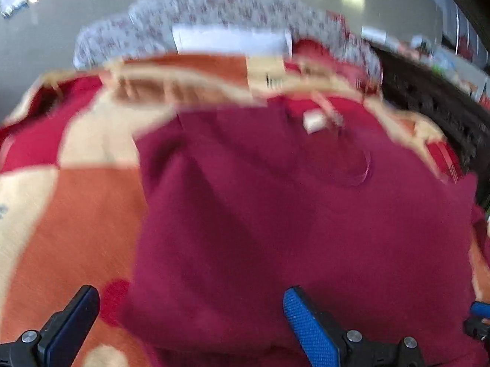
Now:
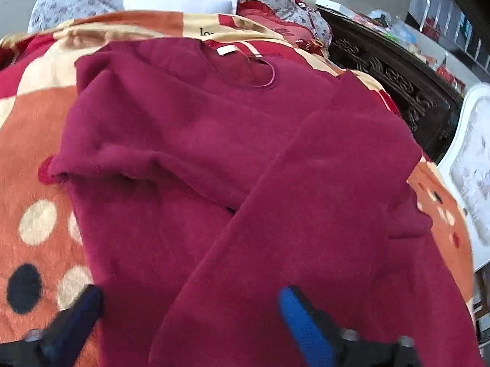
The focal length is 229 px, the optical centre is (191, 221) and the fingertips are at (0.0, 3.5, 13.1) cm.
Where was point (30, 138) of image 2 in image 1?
[81, 245]
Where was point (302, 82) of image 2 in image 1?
[395, 170]
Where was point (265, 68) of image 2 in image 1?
[357, 154]
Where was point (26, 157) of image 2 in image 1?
[79, 276]
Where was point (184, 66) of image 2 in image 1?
[272, 152]
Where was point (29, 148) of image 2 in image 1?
[82, 263]
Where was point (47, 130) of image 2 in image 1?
[104, 236]
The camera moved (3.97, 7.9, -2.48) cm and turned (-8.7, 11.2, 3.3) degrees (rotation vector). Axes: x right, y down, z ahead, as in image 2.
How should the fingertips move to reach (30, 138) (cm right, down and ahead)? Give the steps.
Same point in image 1: (81, 245)
Lens distortion: too large to triangulate
Depth by eye ≈ 16.5 cm
Right of the camera ≈ -15.2 cm
Down from the camera ≈ -7.8 cm
From the fingertips = (right, down, depth) − fingertips = (-15.2, -7.8, 16.5) − (0.0, 3.5, 13.1) = (-15.2, -11.3, 3.4) cm
Between the fingers? no
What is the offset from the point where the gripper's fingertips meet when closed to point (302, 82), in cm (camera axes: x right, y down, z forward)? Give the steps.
Same point in image 1: (395, 170)
Lens distortion: too large to triangulate
Depth by eye ≈ 22.2 cm
Right of the camera ≈ 13.8 cm
Down from the camera ≈ -17.4 cm
From the fingertips = (right, down, depth) − fingertips = (13.8, -17.4, 22.2) − (0.0, 3.5, 13.1) = (13.8, -20.9, 9.1) cm
Between the fingers? no
